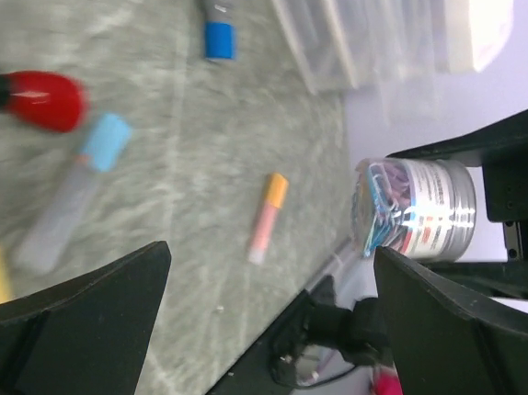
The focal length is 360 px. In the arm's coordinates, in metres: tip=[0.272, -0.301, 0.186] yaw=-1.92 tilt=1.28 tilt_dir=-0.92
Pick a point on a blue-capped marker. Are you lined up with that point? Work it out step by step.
Blue-capped marker: pixel (41, 248)
Going straight down, the gripper lands at: (58, 240)
Error right in the picture: about -0.009 m
Error up in the picture: about -0.004 m
Picture right, in the arm's axes = (cos(yaw), sin(yaw)) = (cos(-1.92), sin(-1.92)) = (-0.342, -0.940)
Picture up, in the arm's axes = (-sin(yaw), cos(yaw)) = (0.940, -0.342)
Move = error right * picture right + error up * picture up = -0.009 * (-0.342, -0.940) + (-0.004) * (0.940, -0.342) = (-0.001, 0.010) m
Target = tip + move = (0.272, -0.301) + (-0.001, 0.010) = (0.271, -0.291) m
Length of the move = sqrt((-0.001)^2 + 0.010^2) = 0.010 m
Lined up (within 0.02 m)? 0.010 < 0.02, so yes
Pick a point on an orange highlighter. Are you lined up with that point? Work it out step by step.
Orange highlighter: pixel (274, 197)
Going straight down, the gripper lands at: (58, 240)
Error right in the picture: about 0.252 m
Error up in the picture: about 0.048 m
Picture right, in the arm's axes = (cos(yaw), sin(yaw)) = (cos(-1.92), sin(-1.92)) = (-0.342, -0.940)
Picture up, in the arm's axes = (-sin(yaw), cos(yaw)) = (0.940, -0.342)
Move = error right * picture right + error up * picture up = 0.252 * (-0.342, -0.940) + 0.048 * (0.940, -0.342) = (-0.041, -0.253) m
Target = tip + move = (0.272, -0.301) + (-0.041, -0.253) = (0.231, -0.554) m
Length of the move = sqrt((-0.041)^2 + (-0.253)^2) = 0.256 m
Lined up (within 0.02 m)? 0.256 >= 0.02, so no
